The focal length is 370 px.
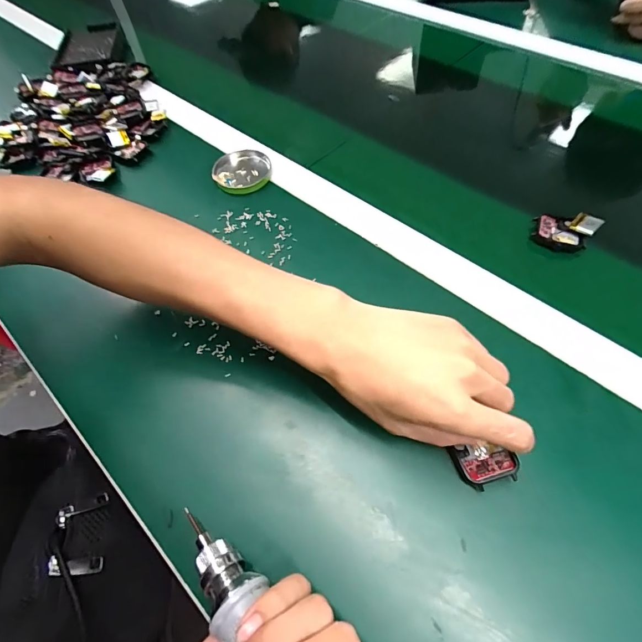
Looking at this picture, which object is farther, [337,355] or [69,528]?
[69,528]

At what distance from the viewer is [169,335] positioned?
329 mm

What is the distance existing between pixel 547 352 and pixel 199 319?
0.960ft

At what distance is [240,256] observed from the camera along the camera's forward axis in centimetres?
25.3

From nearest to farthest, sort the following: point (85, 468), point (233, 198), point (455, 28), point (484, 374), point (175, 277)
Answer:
point (484, 374)
point (175, 277)
point (85, 468)
point (233, 198)
point (455, 28)

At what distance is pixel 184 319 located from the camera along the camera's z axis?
333mm

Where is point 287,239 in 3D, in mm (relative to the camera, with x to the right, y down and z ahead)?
(-34, -82, 372)

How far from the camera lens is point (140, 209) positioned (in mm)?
262

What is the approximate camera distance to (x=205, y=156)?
435 millimetres

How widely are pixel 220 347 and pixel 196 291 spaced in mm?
89

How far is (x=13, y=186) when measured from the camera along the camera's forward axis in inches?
9.58

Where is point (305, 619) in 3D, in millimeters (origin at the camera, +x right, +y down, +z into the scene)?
(-8, 142, 178)

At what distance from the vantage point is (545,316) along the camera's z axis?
1.023 feet

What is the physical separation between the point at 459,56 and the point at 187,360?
2.420ft

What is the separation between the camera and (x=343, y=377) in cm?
23.0

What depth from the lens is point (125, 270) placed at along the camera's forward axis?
248 millimetres

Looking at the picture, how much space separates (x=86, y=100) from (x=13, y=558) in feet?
1.635

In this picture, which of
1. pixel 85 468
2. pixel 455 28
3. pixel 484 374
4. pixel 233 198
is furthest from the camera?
pixel 455 28

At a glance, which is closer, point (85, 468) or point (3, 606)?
point (3, 606)

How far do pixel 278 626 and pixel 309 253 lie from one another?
0.286 m

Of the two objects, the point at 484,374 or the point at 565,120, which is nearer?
the point at 484,374

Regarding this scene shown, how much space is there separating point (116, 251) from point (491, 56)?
2.527 feet

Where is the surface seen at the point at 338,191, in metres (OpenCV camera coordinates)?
(0.019, -0.141, 0.402)
